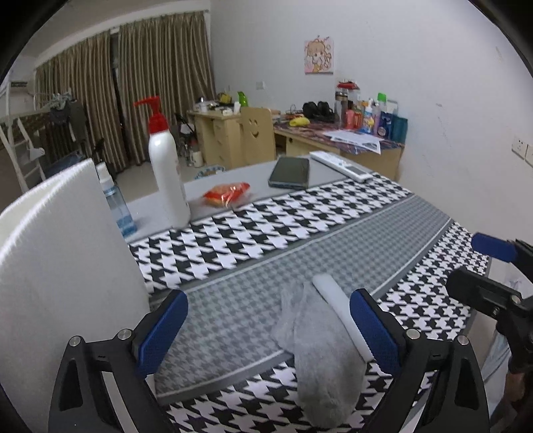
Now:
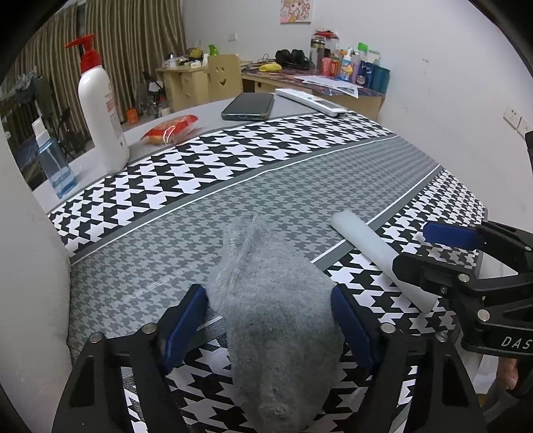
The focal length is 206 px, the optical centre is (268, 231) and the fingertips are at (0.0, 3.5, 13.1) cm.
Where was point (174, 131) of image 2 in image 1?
[232, 197]
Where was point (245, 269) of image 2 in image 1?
[302, 320]
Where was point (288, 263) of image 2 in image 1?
[329, 315]
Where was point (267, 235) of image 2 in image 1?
[314, 298]
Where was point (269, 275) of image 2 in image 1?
[317, 324]
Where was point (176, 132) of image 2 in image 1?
[234, 199]
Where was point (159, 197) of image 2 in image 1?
[229, 258]
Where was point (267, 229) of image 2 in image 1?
[313, 294]
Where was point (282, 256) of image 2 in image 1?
[324, 311]
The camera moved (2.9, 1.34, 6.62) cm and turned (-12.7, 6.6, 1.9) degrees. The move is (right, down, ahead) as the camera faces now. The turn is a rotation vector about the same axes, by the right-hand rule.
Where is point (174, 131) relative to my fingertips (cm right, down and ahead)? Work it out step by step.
In image 1: (232, 197)
Lens distortion: too large to triangulate
Depth ≈ 22.9 cm
Right of the camera ≈ -12.4 cm
Down from the camera ≈ -13.4 cm
Offset = (right, down, depth) - fingertips = (-12.4, -13.4, 22.9) - (0.0, 3.5, 13.1) = (-12.4, -16.9, 9.8) cm
Would closing now pinch that exact spot? no
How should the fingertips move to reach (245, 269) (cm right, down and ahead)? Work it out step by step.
In image 1: (302, 320)
Lens distortion: too large to triangulate
Depth ≈ 11.9 cm
Right of the camera = (x - centre x) * depth / focal length = (245 - 268) * 11.9 / 206 = -1.3 cm
Down from the camera = (y - centre y) * depth / focal length = (269 - 231) * 11.9 / 206 = 2.2 cm
Offset = (right, down, depth) - fingertips = (-1.3, 2.2, 11.9) - (0.0, 3.5, 13.1) = (-1.3, -1.3, -1.2) cm
Would closing now pinch that exact spot? maybe
